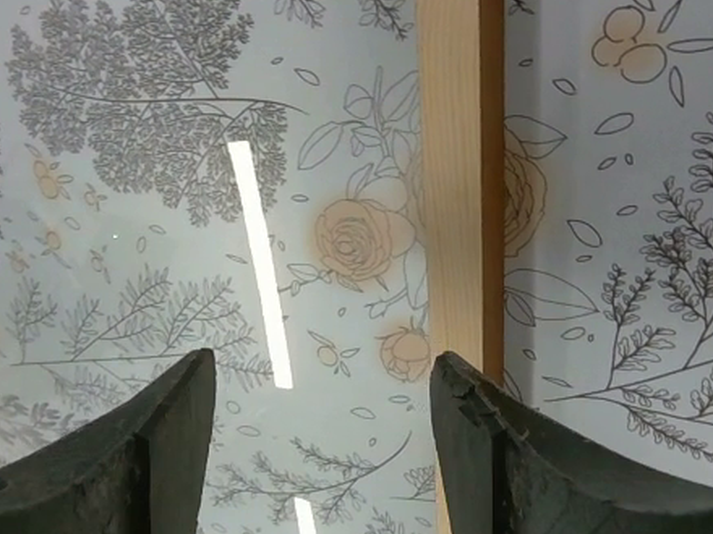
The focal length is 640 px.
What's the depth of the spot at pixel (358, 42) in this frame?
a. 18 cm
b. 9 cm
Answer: a.
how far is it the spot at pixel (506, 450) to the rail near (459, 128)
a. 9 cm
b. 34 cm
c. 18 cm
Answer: a.
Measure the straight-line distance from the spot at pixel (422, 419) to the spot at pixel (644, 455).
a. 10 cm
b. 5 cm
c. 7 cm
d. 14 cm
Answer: c.
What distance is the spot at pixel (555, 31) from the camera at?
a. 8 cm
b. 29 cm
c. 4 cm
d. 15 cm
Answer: d.
